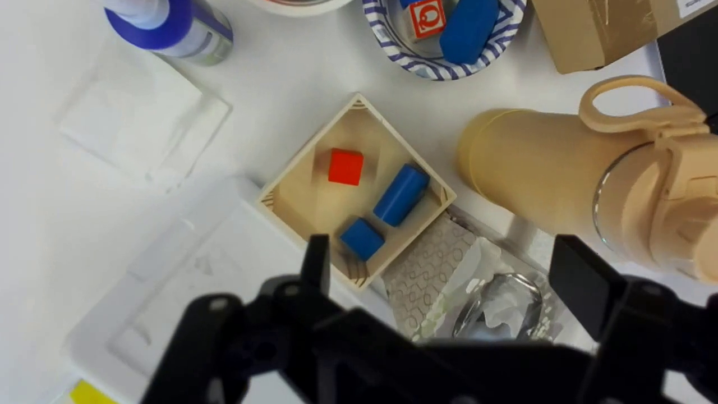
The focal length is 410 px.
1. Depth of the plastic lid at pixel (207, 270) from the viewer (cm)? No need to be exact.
43 cm.
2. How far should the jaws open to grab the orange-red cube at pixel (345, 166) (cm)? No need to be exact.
3 cm.
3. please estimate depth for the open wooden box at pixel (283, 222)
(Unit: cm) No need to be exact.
41 cm.
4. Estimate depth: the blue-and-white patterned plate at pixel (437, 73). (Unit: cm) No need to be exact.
38 cm.
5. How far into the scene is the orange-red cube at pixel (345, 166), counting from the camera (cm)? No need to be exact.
40 cm.
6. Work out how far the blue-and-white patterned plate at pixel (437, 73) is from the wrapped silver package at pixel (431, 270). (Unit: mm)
181 mm.
